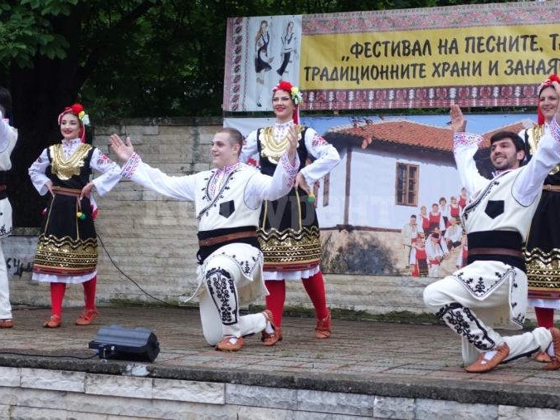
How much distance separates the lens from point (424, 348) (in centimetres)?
670

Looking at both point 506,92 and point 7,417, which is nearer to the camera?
point 7,417

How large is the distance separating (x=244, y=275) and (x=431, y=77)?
377 centimetres

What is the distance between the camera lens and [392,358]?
5.92 meters

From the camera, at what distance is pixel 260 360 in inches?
221

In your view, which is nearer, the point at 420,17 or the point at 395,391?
the point at 395,391

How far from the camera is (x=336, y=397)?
4690 millimetres

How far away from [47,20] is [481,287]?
5915 mm

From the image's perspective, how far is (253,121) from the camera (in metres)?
9.63

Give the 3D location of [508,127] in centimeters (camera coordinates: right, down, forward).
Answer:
(209, -76, 881)

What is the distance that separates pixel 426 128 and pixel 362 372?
439cm

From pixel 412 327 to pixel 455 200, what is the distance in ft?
4.15

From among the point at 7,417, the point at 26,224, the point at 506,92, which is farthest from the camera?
the point at 26,224

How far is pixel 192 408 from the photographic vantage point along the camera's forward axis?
501 centimetres

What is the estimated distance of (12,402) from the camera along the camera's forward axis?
5455 millimetres

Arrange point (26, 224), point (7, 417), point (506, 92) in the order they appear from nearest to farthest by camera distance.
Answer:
point (7, 417), point (506, 92), point (26, 224)

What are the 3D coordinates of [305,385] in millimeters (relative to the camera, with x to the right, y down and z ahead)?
(128, 871, 4755)

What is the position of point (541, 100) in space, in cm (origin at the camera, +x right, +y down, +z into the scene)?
(165, -69, 606)

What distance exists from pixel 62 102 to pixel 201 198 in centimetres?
539

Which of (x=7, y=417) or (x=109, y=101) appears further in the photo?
(x=109, y=101)

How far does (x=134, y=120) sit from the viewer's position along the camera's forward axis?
34.2 ft

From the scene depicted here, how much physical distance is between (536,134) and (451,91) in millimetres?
2736

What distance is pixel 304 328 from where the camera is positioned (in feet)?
27.0
